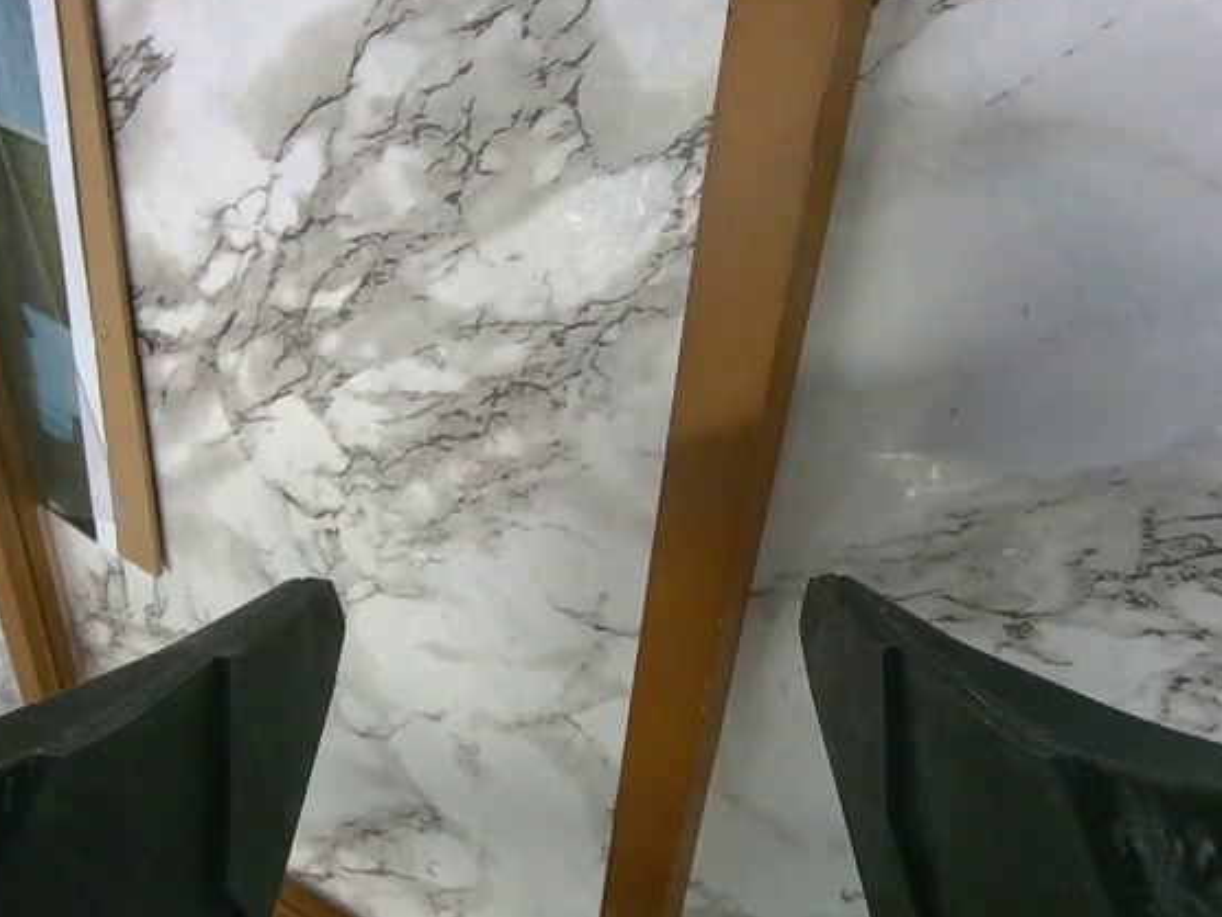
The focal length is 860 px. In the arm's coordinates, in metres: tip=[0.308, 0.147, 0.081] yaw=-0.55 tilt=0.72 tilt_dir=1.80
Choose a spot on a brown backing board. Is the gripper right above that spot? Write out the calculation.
Brown backing board: at (801, 5)
Where the gripper would land: (691, 502)
Error right in the picture ≈ 0.019 m
Error up in the picture ≈ 0.094 m
Picture right, in the arm's axes = (cos(yaw), sin(yaw)) = (cos(-0.55), sin(-0.55)) = (0.853, -0.523)
Picture up, in the arm's axes = (-sin(yaw), cos(yaw)) = (0.523, 0.853)
Move = error right × picture right + error up × picture up = 0.019 × (0.853, -0.523) + 0.094 × (0.523, 0.853) = (0.065, 0.070) m
Goal = tip + move = (0.308, 0.147) + (0.065, 0.070) = (0.373, 0.217) m
Length of the move = √(0.065² + 0.070²) = 0.096 m
Lined up (within 0.02 m)? 0.096 ≥ 0.02, so no
